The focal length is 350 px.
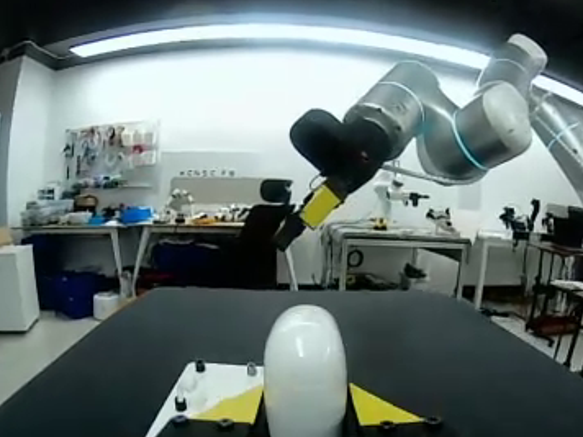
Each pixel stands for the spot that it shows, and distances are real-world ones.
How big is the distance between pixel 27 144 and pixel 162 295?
11.188 ft

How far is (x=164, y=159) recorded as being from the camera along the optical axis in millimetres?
3124

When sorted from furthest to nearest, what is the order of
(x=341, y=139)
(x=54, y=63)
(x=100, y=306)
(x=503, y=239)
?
(x=54, y=63) → (x=503, y=239) → (x=100, y=306) → (x=341, y=139)

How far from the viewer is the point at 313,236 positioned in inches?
124.01

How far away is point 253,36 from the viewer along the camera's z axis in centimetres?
299.9

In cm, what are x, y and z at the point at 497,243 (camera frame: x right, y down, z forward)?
(180.8, 17.7, 266.3)

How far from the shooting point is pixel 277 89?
124.58 inches

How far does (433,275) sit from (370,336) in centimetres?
297.4

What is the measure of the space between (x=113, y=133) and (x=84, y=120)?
1.546 ft

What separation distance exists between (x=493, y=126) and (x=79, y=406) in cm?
57.9

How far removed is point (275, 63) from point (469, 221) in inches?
91.15

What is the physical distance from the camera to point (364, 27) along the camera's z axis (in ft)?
8.631

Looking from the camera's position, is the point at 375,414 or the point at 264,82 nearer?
the point at 375,414

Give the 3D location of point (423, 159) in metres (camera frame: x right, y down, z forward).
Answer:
(0.199, -0.094, 0.497)

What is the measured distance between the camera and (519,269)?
328.4cm

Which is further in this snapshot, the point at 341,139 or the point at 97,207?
the point at 97,207

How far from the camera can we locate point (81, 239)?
2.994 metres

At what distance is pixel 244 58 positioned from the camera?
3159mm

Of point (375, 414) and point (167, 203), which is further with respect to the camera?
point (167, 203)

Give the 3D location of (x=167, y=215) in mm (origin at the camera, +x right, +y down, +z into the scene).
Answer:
(-1110, -47, 2974)

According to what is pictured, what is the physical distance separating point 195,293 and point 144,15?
313.7 cm

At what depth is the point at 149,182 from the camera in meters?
3.121

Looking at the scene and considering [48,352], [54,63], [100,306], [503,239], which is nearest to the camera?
[48,352]
